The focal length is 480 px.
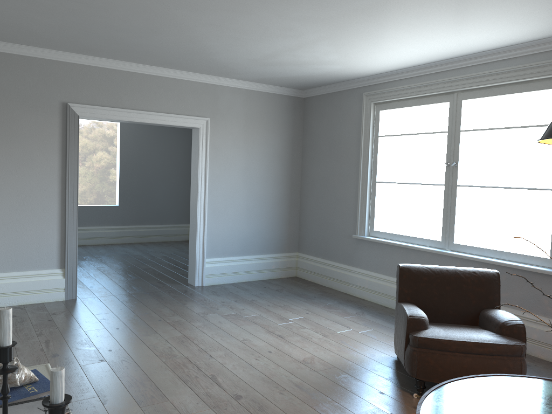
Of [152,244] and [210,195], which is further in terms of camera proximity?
[152,244]

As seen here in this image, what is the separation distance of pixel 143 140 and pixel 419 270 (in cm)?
734

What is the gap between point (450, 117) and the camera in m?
4.99

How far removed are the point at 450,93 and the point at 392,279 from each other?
7.13ft

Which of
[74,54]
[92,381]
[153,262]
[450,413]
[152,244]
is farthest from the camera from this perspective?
[152,244]

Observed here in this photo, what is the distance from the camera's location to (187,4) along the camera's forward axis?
356 cm

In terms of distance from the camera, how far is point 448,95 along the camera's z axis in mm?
5001

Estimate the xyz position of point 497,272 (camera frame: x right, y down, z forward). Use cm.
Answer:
(178, 55, 384)

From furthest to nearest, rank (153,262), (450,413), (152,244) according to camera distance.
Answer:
(152,244) > (153,262) > (450,413)

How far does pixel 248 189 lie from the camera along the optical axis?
6631mm

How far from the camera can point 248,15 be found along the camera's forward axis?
3.76 meters

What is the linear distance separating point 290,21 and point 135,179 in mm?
6716

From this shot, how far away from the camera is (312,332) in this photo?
15.1 feet

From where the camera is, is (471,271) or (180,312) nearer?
(471,271)

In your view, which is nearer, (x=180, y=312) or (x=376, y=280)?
(x=180, y=312)

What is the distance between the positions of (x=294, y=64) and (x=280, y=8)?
178 centimetres

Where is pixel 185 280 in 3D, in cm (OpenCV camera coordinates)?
(-126, 105, 662)

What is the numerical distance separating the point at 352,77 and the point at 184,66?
205cm

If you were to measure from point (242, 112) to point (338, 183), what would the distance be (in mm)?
1614

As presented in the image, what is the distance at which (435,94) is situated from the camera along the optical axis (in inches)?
202

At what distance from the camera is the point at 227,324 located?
186 inches

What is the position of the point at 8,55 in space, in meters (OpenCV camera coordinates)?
(-2.76, -1.54, 4.95)

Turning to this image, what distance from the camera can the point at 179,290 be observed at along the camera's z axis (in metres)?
6.04
